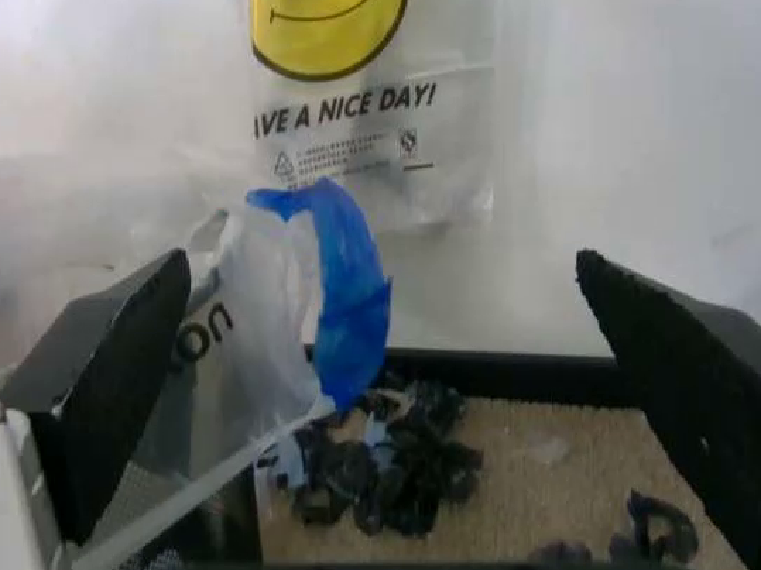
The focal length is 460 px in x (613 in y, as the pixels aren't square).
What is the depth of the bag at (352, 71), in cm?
42.5
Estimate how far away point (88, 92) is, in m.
0.61
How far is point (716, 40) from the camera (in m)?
0.37
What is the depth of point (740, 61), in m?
0.37
